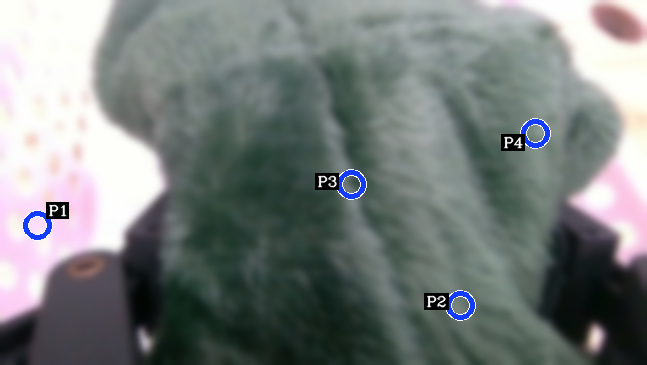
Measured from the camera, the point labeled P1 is 12.5 cm away.
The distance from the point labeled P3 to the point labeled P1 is 12.4 cm.
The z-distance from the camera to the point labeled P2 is 6.0 cm.
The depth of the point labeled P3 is 6.2 cm.
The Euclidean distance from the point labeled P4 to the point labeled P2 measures 3.4 cm.
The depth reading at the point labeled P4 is 6.7 cm.
